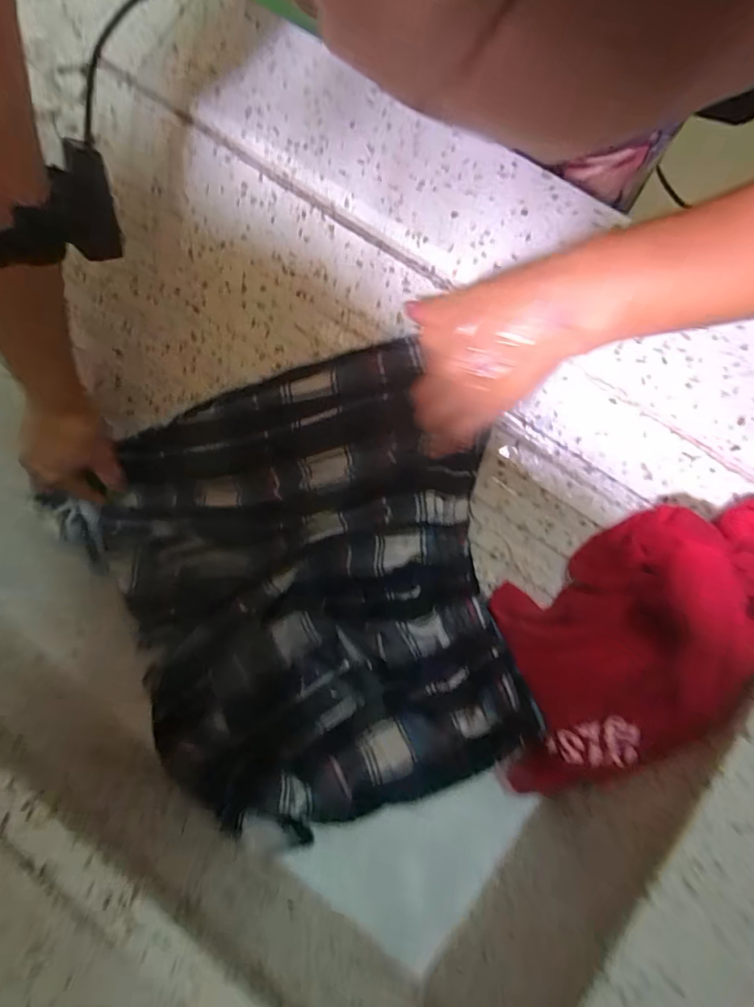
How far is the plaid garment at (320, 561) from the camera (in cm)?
41.9
